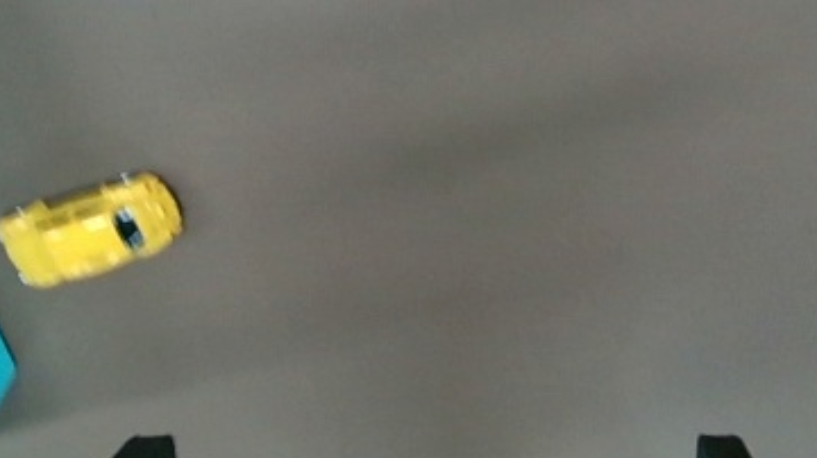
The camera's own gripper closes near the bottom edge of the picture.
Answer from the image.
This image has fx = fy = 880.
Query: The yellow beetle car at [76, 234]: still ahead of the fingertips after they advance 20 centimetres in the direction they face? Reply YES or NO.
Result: YES
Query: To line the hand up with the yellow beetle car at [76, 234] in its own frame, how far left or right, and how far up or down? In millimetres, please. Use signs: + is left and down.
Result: +234, +36
